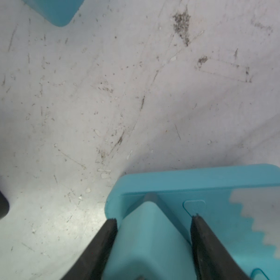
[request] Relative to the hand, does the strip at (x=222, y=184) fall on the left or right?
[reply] right
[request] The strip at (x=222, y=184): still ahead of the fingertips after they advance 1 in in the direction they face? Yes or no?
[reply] no
